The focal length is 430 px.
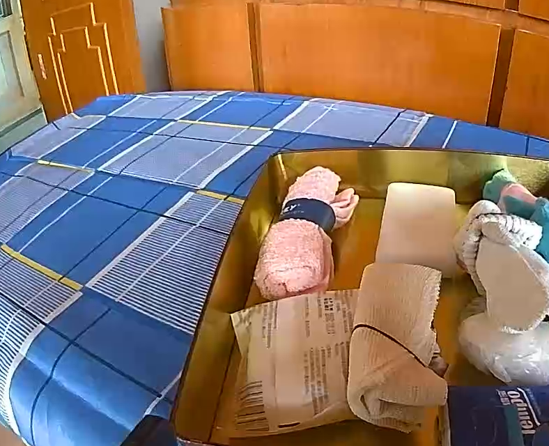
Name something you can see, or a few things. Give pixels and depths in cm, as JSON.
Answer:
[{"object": "shallow gold-lined metal tin", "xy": [219, 295], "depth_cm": 24.6}, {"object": "rolled beige cloth", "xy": [400, 343], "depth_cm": 19.9}, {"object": "blue plaid sheet", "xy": [79, 239], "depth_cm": 40.1}, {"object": "dark blue tissue packet", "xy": [504, 413], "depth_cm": 17.0}, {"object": "printed paper packet", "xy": [288, 364], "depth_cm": 22.1}, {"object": "white knitted sock", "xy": [511, 267], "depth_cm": 21.1}]

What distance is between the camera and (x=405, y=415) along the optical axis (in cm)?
17.3

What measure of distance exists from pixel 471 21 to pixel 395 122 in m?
0.179

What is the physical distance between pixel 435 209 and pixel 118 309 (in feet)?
0.851

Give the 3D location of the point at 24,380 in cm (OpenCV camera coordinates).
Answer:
(-19.4, 10.5, 26.7)

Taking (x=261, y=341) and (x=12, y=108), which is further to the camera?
(x=12, y=108)

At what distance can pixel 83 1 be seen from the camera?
1138 mm

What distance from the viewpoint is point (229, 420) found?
0.220 meters

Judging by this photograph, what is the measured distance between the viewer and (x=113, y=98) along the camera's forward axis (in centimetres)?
79.9

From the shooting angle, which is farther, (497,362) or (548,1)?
(548,1)

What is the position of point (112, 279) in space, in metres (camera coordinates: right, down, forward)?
(-0.138, 0.042, 0.343)

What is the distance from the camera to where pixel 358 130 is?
517mm

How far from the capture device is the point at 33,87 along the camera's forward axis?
301.3 centimetres

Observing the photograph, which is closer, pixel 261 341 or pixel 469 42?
pixel 261 341

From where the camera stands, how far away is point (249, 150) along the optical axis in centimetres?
50.6

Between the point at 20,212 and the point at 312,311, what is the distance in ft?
1.351

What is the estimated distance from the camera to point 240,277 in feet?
0.946

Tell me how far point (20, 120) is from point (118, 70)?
2.459 m
